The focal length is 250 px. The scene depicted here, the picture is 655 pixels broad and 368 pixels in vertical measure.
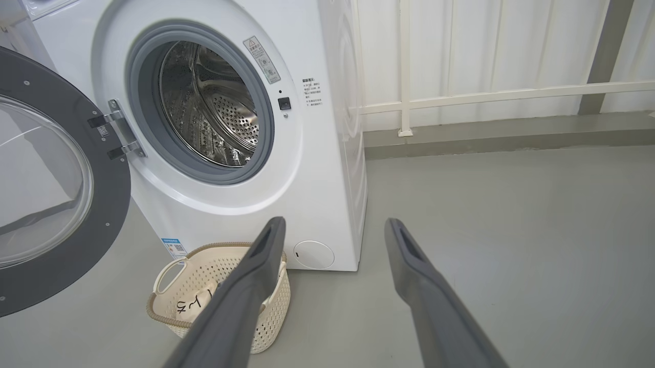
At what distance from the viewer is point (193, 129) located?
0.64 m

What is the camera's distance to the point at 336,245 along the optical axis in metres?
0.60

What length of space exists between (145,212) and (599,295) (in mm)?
1091

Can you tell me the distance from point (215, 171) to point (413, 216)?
60.7cm

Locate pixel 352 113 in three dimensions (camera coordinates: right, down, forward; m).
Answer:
(0.066, -0.169, 0.631)

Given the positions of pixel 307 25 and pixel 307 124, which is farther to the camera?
pixel 307 124

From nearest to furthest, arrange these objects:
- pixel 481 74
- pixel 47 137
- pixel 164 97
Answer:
pixel 47 137
pixel 164 97
pixel 481 74

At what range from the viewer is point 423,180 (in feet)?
3.29

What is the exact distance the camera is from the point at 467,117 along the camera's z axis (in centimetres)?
126.2

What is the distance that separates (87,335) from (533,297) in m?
1.09

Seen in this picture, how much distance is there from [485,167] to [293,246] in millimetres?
833

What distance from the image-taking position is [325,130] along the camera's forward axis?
1.506 ft

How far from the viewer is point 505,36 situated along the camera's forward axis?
99.4cm

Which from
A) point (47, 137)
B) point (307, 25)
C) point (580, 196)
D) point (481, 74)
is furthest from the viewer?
point (481, 74)

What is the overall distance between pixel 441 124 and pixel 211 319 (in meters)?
1.44

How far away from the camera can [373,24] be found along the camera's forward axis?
1075mm

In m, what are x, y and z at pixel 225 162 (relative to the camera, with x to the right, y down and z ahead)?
(-0.254, -0.048, 0.643)

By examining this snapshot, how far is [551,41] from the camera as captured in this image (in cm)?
95.5

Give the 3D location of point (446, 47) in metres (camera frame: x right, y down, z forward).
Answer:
(0.516, -0.575, 1.068)

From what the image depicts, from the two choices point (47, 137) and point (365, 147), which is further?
point (365, 147)

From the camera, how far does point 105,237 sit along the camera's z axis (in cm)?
53.1

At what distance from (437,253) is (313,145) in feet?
1.49

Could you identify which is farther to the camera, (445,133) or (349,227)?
(445,133)
